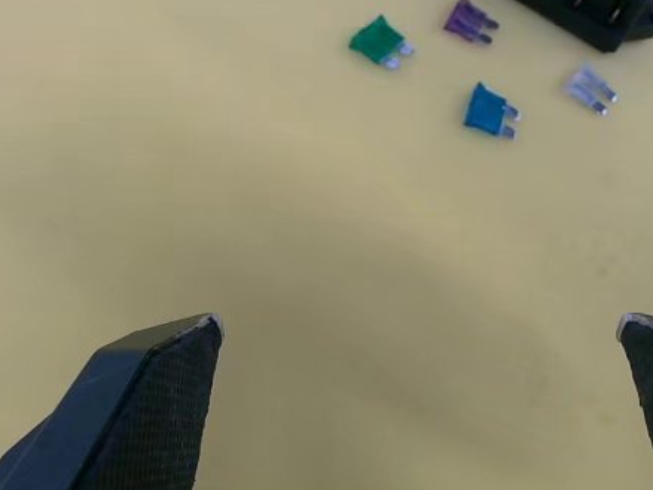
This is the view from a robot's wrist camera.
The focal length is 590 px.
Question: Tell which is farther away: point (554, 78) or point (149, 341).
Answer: point (554, 78)

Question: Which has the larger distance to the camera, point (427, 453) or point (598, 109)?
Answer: point (598, 109)

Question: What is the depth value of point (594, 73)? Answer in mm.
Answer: 226

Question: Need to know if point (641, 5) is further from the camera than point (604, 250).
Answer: yes

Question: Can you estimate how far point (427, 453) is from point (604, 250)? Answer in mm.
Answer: 94

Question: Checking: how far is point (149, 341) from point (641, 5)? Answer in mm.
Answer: 226

